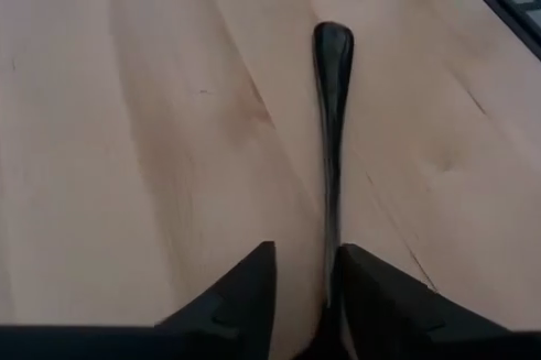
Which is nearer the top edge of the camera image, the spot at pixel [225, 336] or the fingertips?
The fingertips.

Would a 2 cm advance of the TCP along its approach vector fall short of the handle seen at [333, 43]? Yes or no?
Yes.

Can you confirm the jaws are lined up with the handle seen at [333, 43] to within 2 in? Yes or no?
No.

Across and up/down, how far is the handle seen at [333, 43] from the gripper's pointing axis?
1.0 cm right, 6.5 cm up.

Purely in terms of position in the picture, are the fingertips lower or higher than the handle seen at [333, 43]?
Lower.

